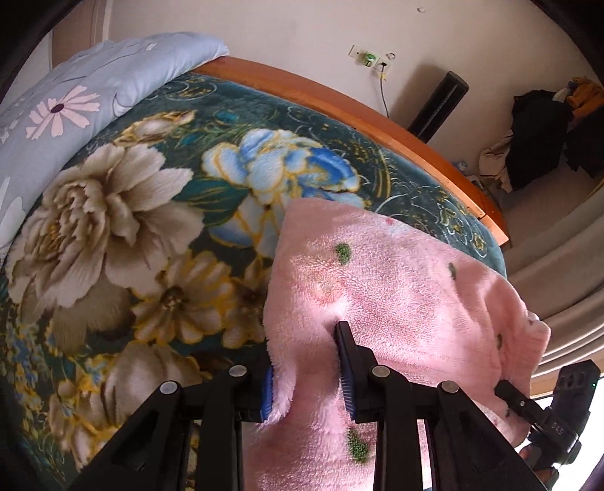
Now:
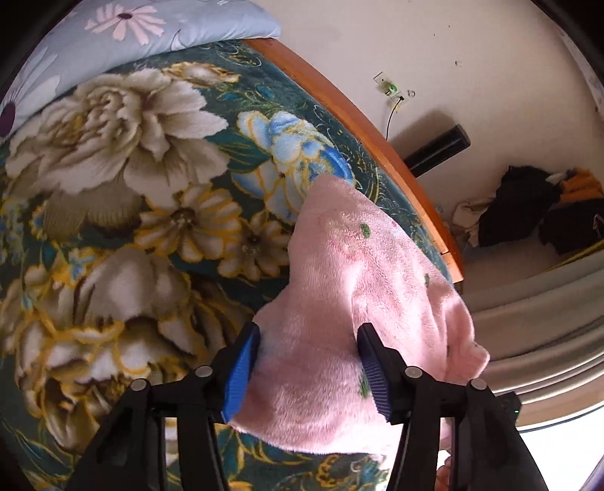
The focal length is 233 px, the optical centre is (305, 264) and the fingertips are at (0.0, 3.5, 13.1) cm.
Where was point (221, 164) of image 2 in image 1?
[195, 222]
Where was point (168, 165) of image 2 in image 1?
[143, 246]
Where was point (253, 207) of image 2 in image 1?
[243, 259]
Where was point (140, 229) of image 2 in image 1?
[137, 323]
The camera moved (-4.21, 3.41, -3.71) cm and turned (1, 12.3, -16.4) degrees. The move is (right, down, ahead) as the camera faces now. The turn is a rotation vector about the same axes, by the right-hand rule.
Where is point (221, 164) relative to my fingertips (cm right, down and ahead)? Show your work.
In image 1: (195, 222)
Lens distortion: large, but it mostly cancels out here
With the camera's turn undone = (195, 222) rotated by (-1, -12.3, 16.4) degrees = (146, 180)
Shift in x = 146 - 221 = -75 px
Pixels from centre = 146 - 305 = -159 px
Depth = (focal length * move right - pixels from centre * move ahead) / shift = (233 * (-4.21) - (-159) * (-3.71)) / (-75) = (-980.93 - 589.89) / (-75) = -1570.82 / (-75) = 20.9 cm
Right of the camera: about -8.5 cm
Down from the camera: about -10.2 cm
Offset = (right, down, depth) - fingertips = (-8.5, -10.2, 20.9) - (0.0, 3.5, 13.1) = (-8.5, -13.7, 7.8) cm
Would the fingertips close on that exact spot? no
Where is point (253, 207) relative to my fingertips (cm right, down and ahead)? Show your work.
In image 1: (243, 259)
Lens distortion: small
With the camera's turn undone = (243, 259) rotated by (-1, -12.3, 16.4) degrees = (190, 236)
Shift in x = 190 - 253 = -63 px
Pixels from centre = 190 - 305 = -115 px
Depth = (focal length * move right - pixels from centre * move ahead) / shift = (233 * (-4.21) - (-115) * (-3.71)) / (-63) = (-980.93 - 426.65) / (-63) = -1407.58 / (-63) = 22.3 cm
Right of the camera: about -5.2 cm
Down from the camera: about -5.7 cm
Offset = (right, down, depth) - fingertips = (-5.2, -5.7, 22.3) - (0.0, 3.5, 13.1) = (-5.2, -9.2, 9.2) cm
Would the fingertips close on that exact spot? no
